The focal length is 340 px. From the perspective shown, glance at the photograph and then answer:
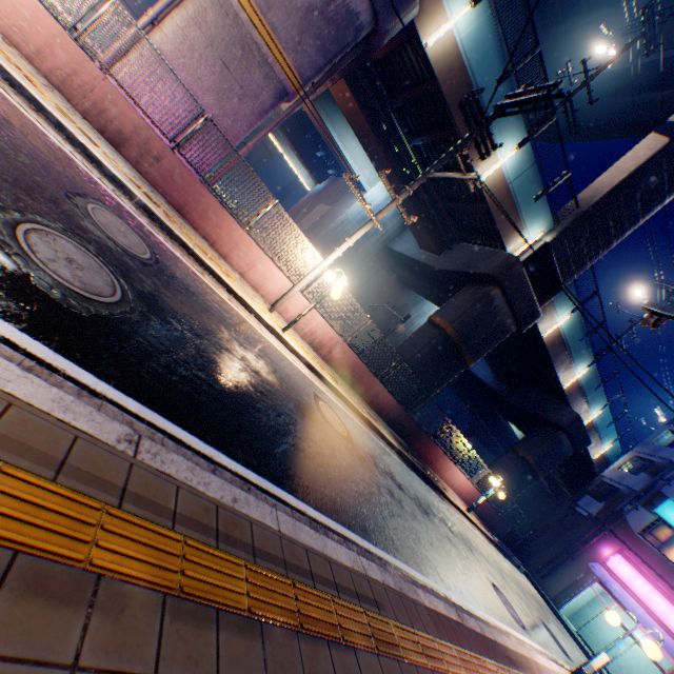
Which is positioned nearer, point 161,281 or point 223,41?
point 161,281

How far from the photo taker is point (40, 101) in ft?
19.2

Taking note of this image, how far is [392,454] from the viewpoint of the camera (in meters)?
11.8

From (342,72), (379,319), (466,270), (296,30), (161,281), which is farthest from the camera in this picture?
(379,319)

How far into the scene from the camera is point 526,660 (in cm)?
639

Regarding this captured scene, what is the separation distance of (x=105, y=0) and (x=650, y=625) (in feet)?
226

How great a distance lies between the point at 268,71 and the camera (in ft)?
31.3

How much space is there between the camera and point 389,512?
21.7 ft

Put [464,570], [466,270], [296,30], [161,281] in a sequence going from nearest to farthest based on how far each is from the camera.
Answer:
[161,281]
[464,570]
[296,30]
[466,270]

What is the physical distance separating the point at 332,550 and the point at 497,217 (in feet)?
50.1

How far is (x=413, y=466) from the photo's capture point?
1337 centimetres

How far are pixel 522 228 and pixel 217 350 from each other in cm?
1538

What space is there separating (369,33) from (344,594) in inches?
539

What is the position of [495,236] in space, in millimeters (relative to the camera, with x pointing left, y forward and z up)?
(-7444, 15828, 4724)

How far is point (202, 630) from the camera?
5.61 feet

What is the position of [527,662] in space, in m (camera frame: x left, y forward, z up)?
(-3.58, 6.34, -6.14)

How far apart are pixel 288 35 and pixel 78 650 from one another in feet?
40.8

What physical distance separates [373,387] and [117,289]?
424 inches

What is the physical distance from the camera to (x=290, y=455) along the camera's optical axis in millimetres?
4633

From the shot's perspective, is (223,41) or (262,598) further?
(223,41)

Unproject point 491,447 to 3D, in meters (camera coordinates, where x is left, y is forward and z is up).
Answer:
(-29.06, 63.47, -20.73)

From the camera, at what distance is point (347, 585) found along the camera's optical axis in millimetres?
3109
